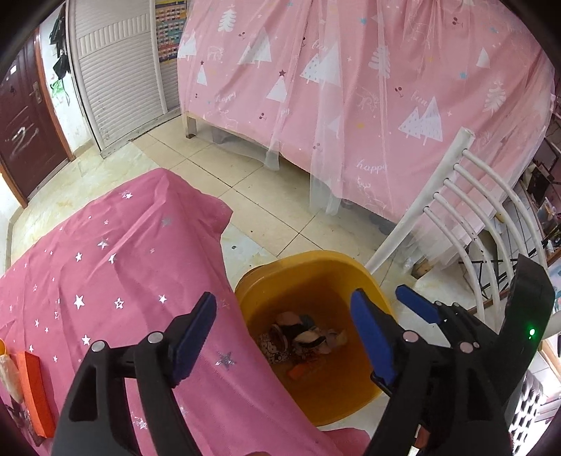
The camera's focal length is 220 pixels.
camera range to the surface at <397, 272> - 103.7cm
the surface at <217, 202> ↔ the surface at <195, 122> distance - 159.1cm
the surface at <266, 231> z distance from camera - 110.2cm
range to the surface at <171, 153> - 142.2cm
